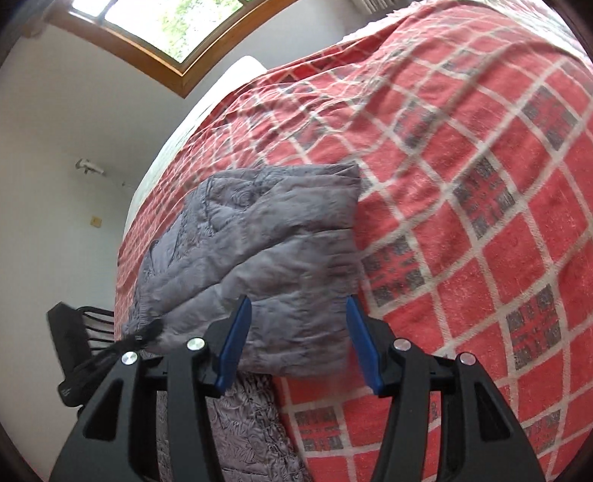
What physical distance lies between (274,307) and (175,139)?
90.4cm

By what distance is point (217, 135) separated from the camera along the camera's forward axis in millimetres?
461

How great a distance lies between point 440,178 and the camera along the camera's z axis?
0.512 ft

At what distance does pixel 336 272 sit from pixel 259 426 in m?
0.155

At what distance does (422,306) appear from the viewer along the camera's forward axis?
0.146 meters

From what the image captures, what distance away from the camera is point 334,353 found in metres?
0.142

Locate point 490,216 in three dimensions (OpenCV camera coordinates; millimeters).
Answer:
(135, -17, 120)

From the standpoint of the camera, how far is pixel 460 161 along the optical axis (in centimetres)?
13.9

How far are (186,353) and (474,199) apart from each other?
0.192m

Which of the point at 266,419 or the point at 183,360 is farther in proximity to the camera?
the point at 266,419

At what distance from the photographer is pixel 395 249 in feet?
0.555

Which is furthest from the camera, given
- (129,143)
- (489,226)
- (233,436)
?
(129,143)

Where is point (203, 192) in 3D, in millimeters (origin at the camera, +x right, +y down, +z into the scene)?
(-145, -77, 340)

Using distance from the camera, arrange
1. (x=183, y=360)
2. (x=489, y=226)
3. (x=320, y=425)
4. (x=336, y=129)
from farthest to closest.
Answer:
1. (x=336, y=129)
2. (x=320, y=425)
3. (x=489, y=226)
4. (x=183, y=360)

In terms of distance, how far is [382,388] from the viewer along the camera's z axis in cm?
6.0

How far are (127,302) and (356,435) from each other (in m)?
0.737

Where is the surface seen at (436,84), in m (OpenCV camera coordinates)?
(0.130, -0.147, 0.151)

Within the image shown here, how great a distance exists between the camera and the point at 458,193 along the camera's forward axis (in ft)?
0.467

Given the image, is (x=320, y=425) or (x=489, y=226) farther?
(x=320, y=425)

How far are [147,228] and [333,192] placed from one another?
631mm

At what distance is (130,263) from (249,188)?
2.121 feet

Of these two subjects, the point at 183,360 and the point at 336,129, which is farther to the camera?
the point at 336,129

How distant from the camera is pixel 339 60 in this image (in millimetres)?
336
